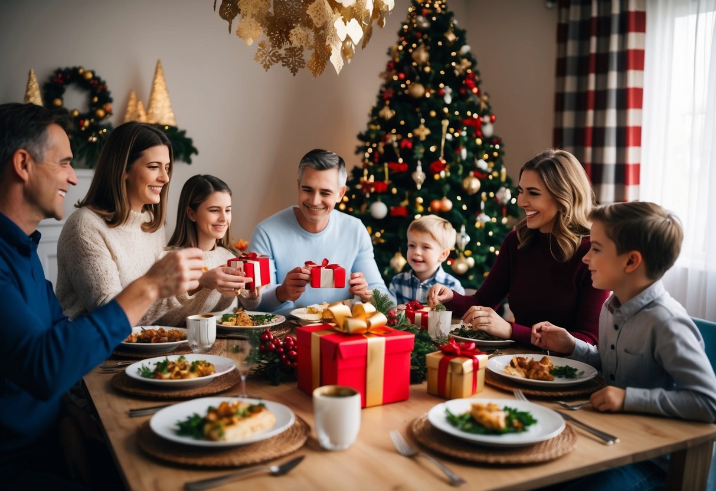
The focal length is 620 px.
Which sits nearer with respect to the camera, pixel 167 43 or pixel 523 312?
pixel 523 312

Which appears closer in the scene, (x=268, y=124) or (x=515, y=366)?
(x=515, y=366)

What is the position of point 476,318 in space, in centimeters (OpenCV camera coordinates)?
(40, 25, 209)

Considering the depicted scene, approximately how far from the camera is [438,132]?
15.0 feet

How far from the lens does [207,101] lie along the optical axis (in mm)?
5125

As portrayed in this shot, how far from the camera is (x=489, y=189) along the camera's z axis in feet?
15.4

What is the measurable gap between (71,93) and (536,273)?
374 centimetres

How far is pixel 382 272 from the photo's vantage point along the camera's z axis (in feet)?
15.2

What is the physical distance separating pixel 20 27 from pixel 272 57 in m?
3.33

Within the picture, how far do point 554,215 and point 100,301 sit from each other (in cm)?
168

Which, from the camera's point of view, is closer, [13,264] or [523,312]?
[13,264]

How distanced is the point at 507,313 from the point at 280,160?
2343mm

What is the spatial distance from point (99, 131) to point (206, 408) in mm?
3671

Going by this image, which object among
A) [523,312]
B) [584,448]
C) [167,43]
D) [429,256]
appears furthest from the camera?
[167,43]

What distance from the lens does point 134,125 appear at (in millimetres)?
2484

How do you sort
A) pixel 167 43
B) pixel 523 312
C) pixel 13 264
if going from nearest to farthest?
pixel 13 264, pixel 523 312, pixel 167 43

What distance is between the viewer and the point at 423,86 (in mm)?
4594

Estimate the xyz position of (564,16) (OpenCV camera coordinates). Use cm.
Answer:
(161, -179, 484)

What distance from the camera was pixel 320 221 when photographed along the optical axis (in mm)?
3027

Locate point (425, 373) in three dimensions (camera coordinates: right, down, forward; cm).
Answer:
(19, 37, 177)

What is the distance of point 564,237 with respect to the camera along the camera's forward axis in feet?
7.46

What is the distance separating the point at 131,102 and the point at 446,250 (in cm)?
284

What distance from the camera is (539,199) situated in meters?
2.29
